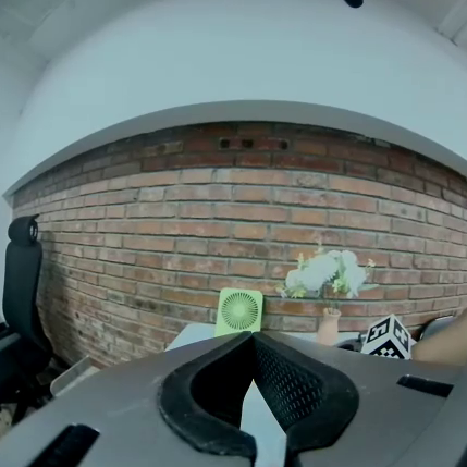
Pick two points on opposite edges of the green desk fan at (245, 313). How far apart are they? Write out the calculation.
Physical span ≈ 13.1 cm
Opposite edges: (218, 311), (261, 315)
Span in pixels = sqrt((261 - 218)^2 + (315 - 311)^2) = 43 px
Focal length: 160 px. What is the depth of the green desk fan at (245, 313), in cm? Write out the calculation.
Distance from the camera = focal length * physical span / span in pixels = 160 * 13.1 / 43 = 48.7 cm
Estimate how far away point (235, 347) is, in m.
0.09
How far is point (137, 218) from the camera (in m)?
0.54
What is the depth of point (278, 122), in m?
0.47
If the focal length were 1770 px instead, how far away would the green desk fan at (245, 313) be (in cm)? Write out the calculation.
Distance from the camera = focal length * physical span / span in pixels = 1770 * 13.1 / 43 = 539.2 cm
